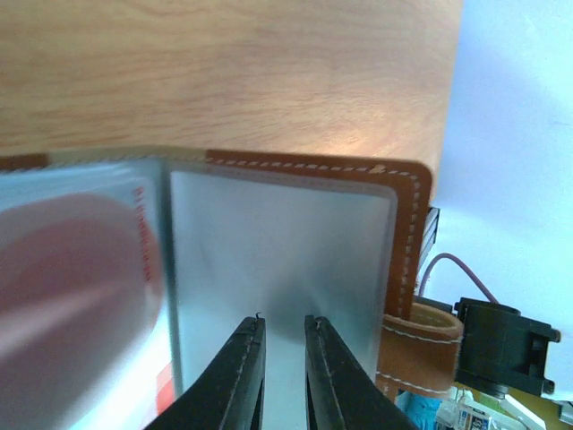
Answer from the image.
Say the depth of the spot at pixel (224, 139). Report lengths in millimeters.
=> 128 mm.
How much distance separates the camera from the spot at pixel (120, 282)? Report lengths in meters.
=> 0.093 m.
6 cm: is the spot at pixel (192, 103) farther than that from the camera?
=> Yes.
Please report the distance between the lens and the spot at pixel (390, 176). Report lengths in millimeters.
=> 80 mm.
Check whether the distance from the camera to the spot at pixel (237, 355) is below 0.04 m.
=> No.
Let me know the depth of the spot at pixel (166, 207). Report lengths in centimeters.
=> 10.3 cm.
